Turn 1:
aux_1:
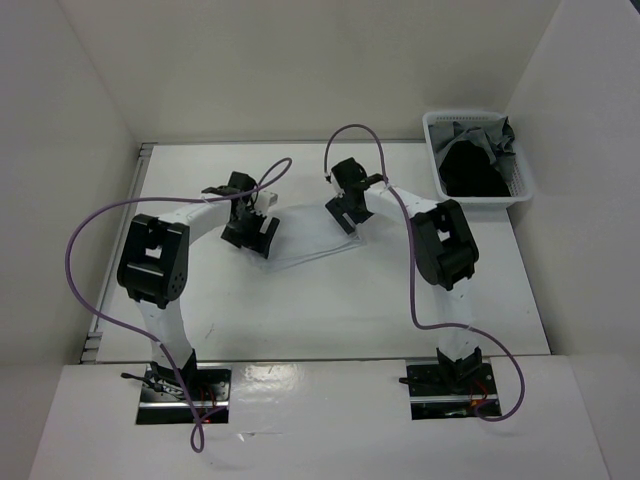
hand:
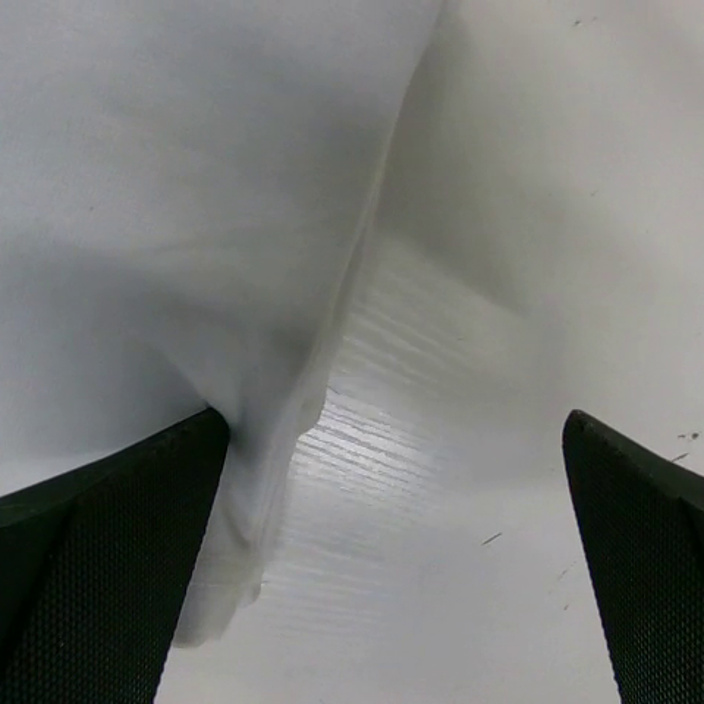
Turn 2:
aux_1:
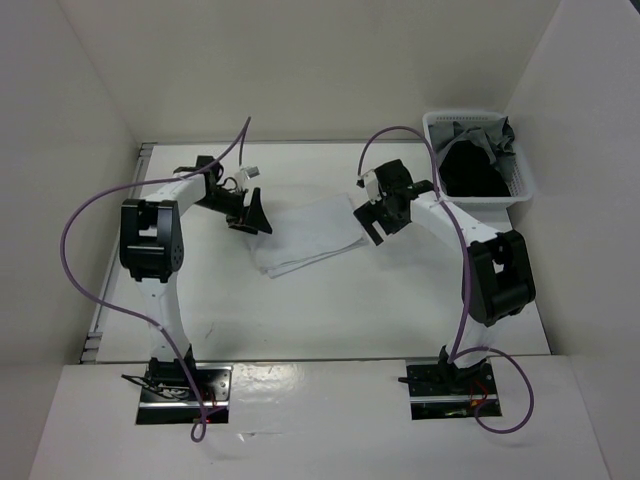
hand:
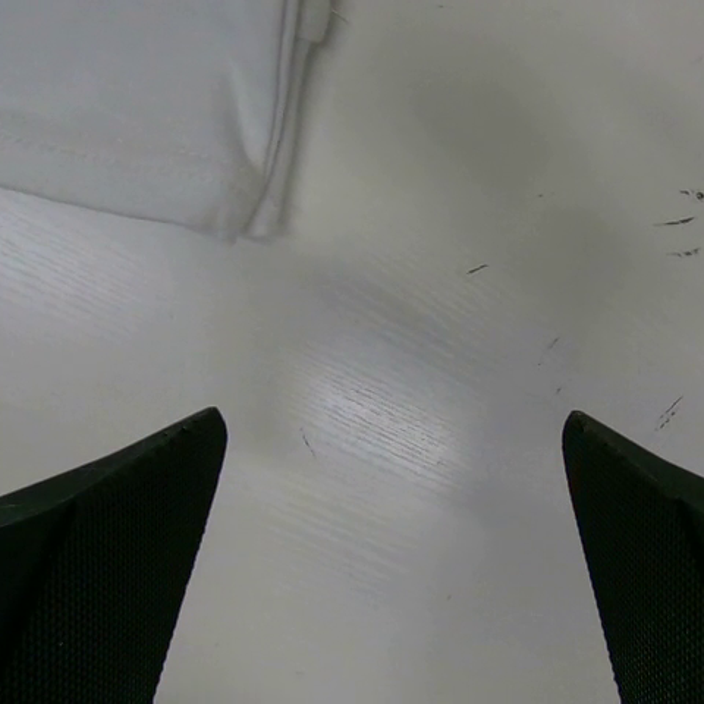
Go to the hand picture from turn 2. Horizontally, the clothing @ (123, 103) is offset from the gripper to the left.
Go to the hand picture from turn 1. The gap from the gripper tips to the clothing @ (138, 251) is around 7 cm.
